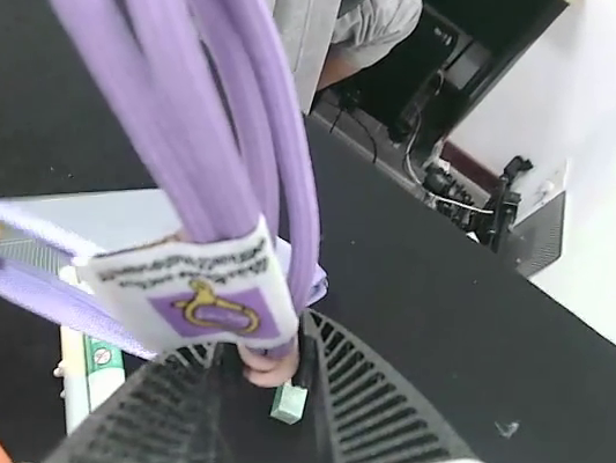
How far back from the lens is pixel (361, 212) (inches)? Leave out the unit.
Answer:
18.0
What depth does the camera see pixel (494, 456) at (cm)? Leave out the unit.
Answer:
38.6
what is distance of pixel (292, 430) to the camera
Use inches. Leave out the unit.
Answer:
13.3
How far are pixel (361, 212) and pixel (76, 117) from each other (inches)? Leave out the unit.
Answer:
9.4
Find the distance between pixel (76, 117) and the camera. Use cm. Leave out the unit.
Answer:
39.2
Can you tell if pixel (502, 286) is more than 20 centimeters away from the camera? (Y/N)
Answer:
Y
